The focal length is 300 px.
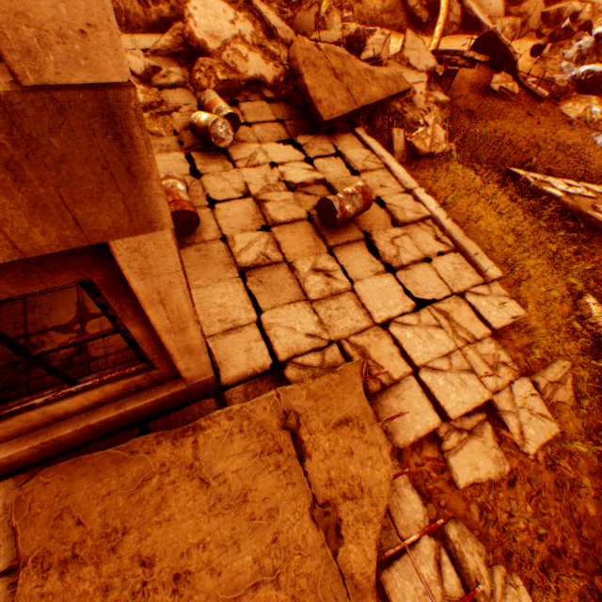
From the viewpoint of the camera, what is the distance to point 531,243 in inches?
249

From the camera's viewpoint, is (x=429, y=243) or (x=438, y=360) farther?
(x=429, y=243)

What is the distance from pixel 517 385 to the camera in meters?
4.57

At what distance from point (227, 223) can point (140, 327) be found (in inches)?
134

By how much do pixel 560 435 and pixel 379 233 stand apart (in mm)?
4301

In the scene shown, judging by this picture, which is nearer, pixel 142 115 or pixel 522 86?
pixel 142 115

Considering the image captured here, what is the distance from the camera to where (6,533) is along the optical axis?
112 inches

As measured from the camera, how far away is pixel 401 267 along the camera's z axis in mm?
5488

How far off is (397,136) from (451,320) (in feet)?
16.3

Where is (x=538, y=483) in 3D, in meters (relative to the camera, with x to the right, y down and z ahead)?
(3.34, 2.56, 4.23)

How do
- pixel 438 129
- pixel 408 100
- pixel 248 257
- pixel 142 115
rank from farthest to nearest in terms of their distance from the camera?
pixel 408 100, pixel 438 129, pixel 248 257, pixel 142 115

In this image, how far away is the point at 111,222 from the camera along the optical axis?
1372 mm

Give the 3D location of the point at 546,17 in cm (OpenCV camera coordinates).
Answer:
(1307, -1507, 1599)

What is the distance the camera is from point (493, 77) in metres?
11.6

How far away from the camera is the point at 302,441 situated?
10.7ft

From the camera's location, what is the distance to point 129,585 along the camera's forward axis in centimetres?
245

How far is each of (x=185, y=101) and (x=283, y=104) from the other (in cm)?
247

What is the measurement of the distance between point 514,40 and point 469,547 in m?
22.3

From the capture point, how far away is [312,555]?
8.95ft

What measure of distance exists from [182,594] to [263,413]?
1549mm

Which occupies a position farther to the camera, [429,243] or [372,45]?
[372,45]

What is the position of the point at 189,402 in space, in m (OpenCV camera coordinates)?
(-1.41, 1.28, 3.81)

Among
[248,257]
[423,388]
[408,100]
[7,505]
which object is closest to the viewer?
[7,505]
